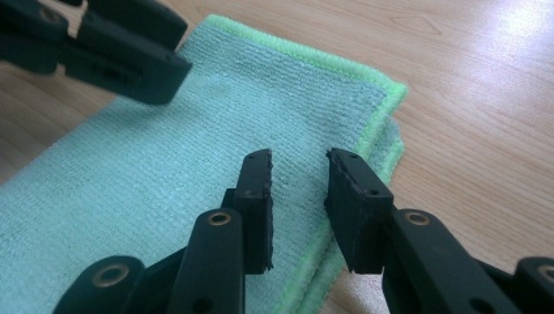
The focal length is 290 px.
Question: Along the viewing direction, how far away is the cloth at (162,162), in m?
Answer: Approximately 0.102 m.

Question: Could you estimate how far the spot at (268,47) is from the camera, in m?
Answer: It's about 0.124 m away.

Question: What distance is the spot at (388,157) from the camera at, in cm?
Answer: Close to 11.8 cm.

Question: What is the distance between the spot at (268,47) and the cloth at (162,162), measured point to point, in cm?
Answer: roughly 6.6 cm

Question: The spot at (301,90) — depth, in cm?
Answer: The camera is 11.2 cm from the spot at (301,90).

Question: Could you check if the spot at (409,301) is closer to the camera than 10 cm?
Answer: Yes.

